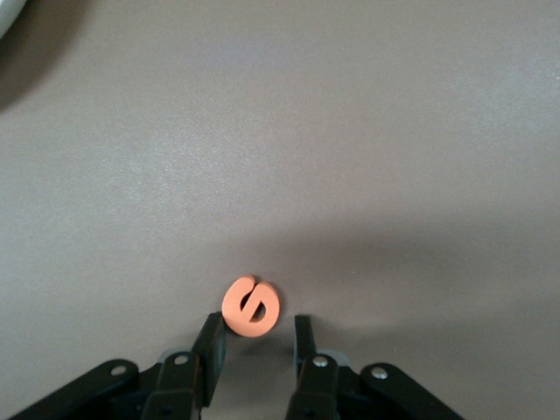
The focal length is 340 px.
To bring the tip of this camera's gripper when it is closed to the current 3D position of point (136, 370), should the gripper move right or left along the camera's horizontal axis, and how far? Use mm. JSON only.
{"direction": "left", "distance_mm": 37}

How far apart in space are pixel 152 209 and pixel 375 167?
108 millimetres

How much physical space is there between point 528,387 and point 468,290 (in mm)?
52

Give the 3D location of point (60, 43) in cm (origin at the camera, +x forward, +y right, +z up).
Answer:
(16.4, -10.9, 8.2)

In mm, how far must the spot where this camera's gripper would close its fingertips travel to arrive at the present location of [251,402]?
32

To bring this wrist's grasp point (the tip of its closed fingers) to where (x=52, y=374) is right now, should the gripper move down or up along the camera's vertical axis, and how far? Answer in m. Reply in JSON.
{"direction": "down", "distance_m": 0.020}

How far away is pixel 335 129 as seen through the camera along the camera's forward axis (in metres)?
0.16

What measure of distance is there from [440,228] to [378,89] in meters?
0.07

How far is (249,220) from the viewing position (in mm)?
161

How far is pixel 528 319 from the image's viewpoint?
0.16 metres

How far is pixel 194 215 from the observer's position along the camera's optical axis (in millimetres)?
162

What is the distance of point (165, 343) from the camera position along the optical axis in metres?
0.16

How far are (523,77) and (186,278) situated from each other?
185 mm

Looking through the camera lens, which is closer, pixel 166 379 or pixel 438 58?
pixel 166 379

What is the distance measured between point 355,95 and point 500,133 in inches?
2.74

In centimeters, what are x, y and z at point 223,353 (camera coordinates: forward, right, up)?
(15.9, -2.8, -6.7)

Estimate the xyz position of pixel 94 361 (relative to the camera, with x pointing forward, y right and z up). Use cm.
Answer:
(16.3, -9.1, -7.3)

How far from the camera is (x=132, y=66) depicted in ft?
0.54

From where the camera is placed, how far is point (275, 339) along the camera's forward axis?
16.0 centimetres

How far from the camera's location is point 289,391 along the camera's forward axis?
160mm

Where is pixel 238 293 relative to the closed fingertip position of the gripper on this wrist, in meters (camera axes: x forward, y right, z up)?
(-0.012, -0.009, 0.023)

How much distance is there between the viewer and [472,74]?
157 mm

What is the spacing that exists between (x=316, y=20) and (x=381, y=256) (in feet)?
0.38

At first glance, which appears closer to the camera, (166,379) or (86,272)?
(166,379)

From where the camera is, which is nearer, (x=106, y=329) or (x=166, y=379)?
(x=166, y=379)
